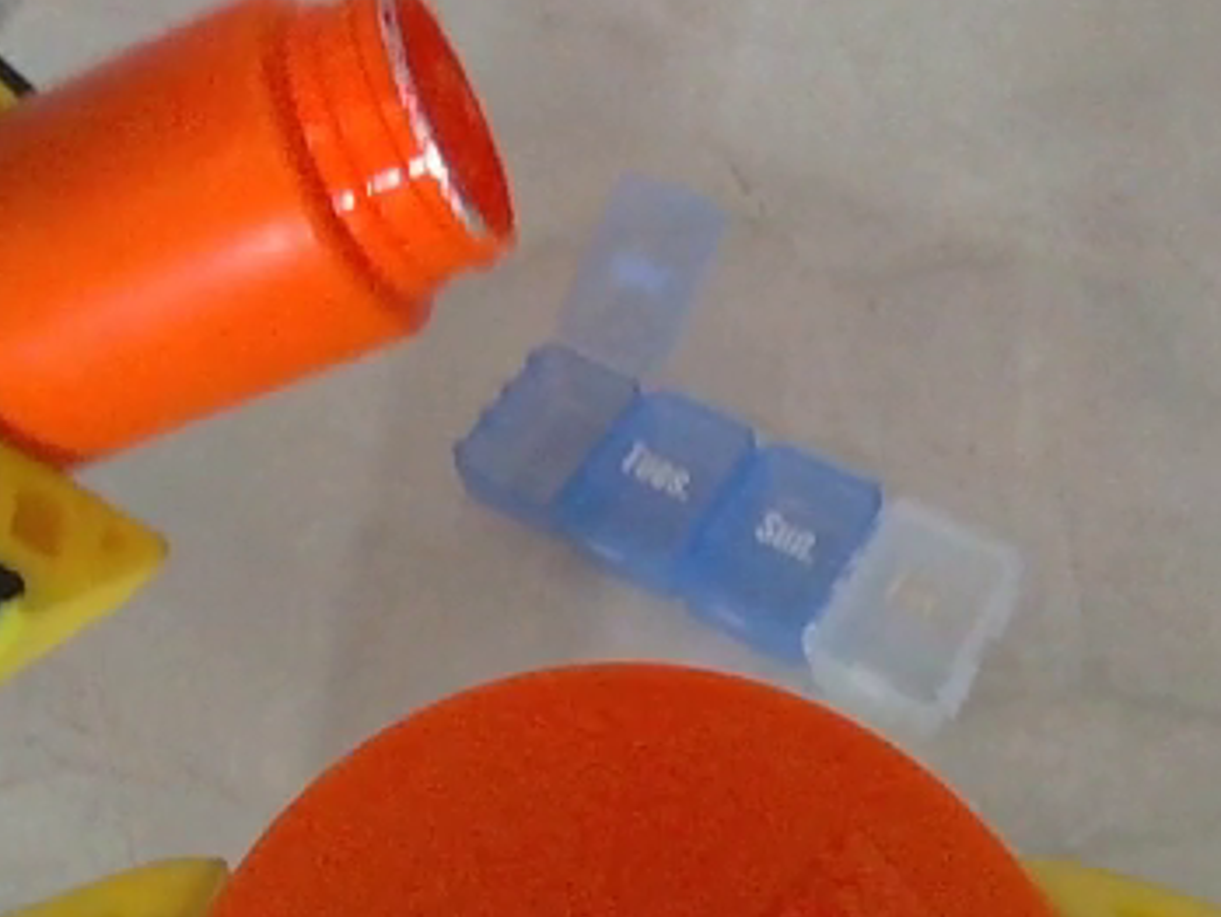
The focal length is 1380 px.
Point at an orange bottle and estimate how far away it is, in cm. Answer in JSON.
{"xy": [124, 264], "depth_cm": 17.7}
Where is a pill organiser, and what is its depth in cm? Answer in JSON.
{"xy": [750, 505], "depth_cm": 27.6}
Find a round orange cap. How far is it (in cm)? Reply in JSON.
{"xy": [627, 911], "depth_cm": 6.9}
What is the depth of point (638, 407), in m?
0.297
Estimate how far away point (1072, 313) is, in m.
0.317
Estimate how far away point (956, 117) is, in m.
0.359
